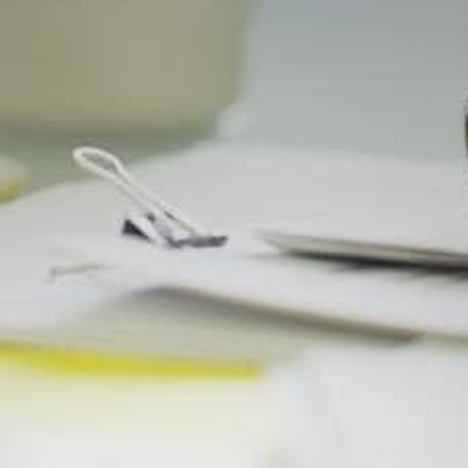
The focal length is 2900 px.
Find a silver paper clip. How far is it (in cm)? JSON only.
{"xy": [148, 206], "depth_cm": 56.6}
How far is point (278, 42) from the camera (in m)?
0.808
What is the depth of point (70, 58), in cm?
69.5
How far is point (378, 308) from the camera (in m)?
0.516
